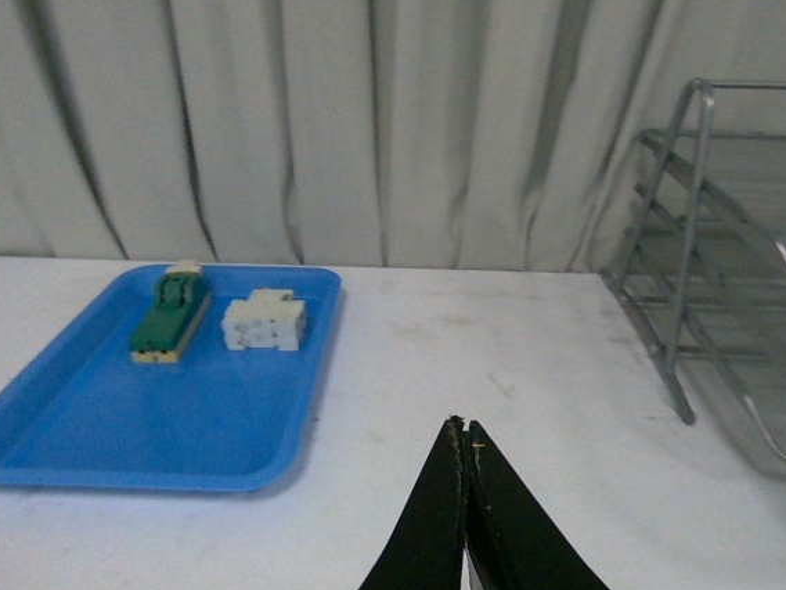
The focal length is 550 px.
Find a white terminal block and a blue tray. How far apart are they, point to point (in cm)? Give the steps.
White terminal block: pixel (267, 319), depth ≈ 55.8 cm
Blue tray: pixel (86, 418), depth ≈ 48.6 cm
Difference across the image ≈ 16.8 cm
Depth difference = 55.8 - 48.6 = 7.2 cm
Total distance = sqrt(difference across the image^2 + depth difference^2) = sqrt(16.8^2 + 7.2^2) = 18.3 cm
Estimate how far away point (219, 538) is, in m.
0.386
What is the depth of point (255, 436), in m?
0.470
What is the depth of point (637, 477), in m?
0.439
